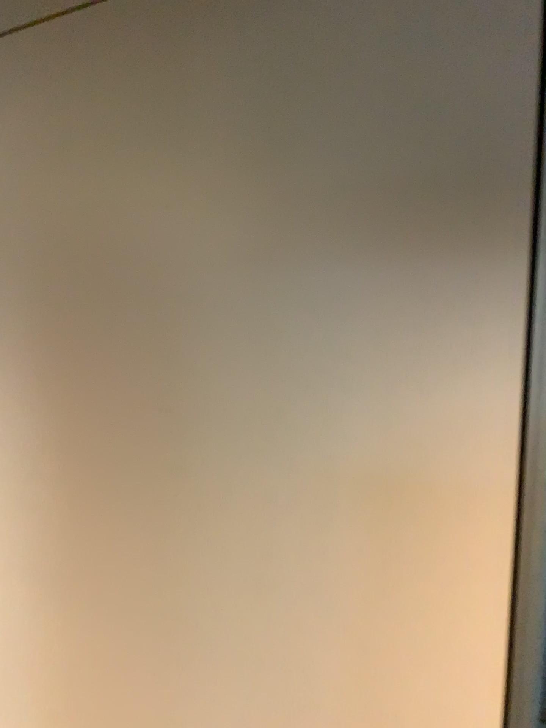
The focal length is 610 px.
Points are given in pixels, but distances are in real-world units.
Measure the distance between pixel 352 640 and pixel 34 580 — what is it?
63 cm

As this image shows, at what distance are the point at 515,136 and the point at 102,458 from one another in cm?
77

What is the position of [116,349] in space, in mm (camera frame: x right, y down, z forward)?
(-251, -10, 977)

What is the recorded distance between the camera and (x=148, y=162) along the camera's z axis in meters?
0.92

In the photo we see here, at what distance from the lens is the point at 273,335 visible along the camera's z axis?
2.69 ft

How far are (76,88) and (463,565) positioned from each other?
3.02 ft

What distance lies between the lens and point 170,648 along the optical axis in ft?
3.11

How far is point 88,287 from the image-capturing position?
1005mm

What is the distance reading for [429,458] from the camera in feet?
2.35

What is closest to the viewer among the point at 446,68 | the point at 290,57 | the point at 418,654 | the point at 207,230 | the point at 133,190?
the point at 446,68

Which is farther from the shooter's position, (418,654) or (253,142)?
(253,142)

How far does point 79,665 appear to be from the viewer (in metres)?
1.06

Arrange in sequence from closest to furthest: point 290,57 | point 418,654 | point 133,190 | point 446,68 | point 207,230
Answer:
1. point 446,68
2. point 418,654
3. point 290,57
4. point 207,230
5. point 133,190

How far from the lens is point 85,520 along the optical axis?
3.40ft

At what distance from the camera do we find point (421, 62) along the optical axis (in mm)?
701

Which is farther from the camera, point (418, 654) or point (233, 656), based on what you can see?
point (233, 656)

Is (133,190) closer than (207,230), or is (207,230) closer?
(207,230)

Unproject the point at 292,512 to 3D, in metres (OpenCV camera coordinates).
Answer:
(0.03, 0.21, 0.82)

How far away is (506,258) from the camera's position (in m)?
0.66

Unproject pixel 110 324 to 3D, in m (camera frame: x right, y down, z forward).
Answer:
(-0.26, -0.05, 0.98)

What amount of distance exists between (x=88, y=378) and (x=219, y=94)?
50 centimetres

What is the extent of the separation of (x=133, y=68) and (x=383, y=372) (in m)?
0.61

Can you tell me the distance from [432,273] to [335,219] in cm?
15
